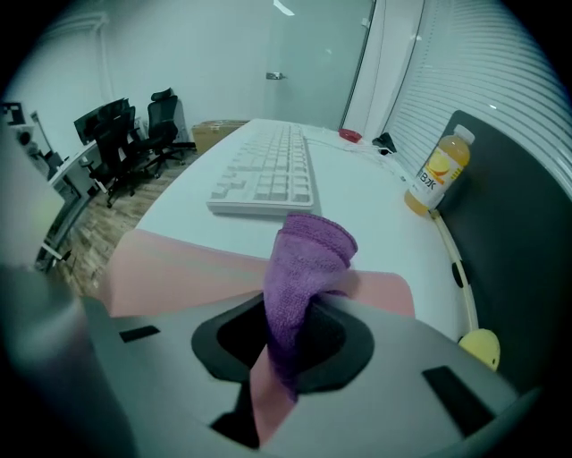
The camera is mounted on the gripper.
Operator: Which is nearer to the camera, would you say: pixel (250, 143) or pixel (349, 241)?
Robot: pixel (349, 241)
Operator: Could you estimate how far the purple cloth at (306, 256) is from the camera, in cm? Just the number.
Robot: 8.8
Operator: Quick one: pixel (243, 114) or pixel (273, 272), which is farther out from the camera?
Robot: pixel (243, 114)
